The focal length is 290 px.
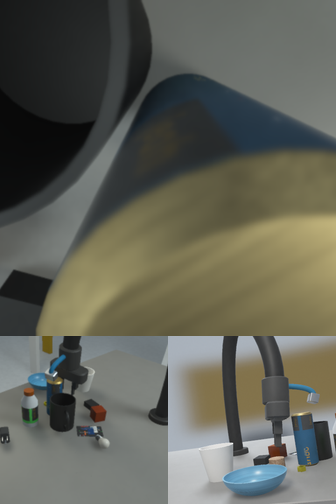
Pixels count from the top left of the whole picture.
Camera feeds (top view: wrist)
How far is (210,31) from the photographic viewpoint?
13.9 cm

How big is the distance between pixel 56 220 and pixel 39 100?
0.070 meters

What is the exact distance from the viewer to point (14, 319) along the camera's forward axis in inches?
6.87

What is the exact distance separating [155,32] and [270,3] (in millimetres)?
57

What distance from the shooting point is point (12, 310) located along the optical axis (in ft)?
0.565

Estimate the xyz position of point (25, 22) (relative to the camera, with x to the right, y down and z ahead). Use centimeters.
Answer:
(-6.3, -6.5, 13.4)

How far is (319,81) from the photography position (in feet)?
0.484

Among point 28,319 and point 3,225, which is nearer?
point 3,225

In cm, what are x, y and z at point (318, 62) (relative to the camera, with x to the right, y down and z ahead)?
(7.8, -5.5, 14.4)

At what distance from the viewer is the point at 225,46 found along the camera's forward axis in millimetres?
141

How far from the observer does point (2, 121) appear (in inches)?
4.95

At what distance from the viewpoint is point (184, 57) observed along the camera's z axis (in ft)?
0.470

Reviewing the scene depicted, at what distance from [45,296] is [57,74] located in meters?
0.128

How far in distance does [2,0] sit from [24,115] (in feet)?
0.161

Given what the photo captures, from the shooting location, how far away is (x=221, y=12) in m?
0.136

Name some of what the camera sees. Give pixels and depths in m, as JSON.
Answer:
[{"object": "can", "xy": [237, 229], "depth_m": 0.023}, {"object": "mug", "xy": [44, 97], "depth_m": 0.146}, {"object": "block", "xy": [18, 305], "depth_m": 0.171}]
